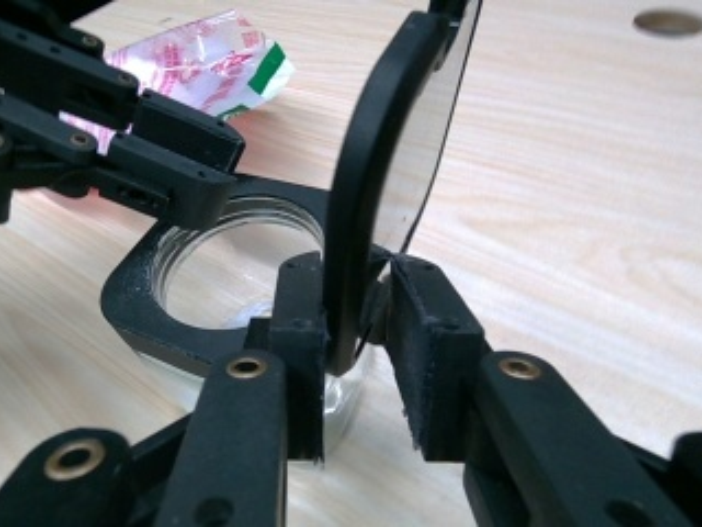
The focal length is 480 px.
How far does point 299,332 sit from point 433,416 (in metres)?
0.03

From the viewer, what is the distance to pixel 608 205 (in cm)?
26.7

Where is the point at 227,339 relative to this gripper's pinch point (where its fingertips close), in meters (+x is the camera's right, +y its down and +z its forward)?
(-0.030, 0.012, 0.001)

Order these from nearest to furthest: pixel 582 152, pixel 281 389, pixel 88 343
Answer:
pixel 281 389 < pixel 88 343 < pixel 582 152

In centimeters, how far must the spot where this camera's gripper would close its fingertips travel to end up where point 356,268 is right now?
3.8

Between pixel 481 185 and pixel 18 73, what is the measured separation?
0.757ft

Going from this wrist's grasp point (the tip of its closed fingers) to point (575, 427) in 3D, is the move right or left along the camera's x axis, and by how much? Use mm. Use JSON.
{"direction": "right", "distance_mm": 27}

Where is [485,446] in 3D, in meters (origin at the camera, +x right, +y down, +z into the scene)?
(0.019, 0.027, 0.070)

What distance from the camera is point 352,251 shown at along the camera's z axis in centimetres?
7.3

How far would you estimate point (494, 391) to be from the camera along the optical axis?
0.218 feet

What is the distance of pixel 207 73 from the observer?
0.985ft

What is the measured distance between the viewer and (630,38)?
1.245 ft

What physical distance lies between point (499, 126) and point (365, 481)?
24.0 cm

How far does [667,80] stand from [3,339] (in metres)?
0.44

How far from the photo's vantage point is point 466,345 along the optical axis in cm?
7.4

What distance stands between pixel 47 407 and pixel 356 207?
21.3cm

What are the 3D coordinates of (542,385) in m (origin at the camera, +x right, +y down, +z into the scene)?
(0.026, 0.017, 0.067)

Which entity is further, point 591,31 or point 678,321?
point 591,31

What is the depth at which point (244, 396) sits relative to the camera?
0.206ft

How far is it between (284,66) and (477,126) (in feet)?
0.43

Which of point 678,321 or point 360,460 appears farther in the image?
point 678,321

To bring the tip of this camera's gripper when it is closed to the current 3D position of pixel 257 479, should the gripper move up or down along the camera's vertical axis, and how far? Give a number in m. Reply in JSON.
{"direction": "down", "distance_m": 0.016}

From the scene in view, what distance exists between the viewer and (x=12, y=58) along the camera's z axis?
0.15 metres

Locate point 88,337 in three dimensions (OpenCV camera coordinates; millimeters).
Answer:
(-134, 38, 234)

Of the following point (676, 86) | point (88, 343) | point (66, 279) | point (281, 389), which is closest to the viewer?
point (281, 389)

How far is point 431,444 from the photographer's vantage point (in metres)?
0.08

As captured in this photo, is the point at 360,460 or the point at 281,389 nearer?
the point at 281,389
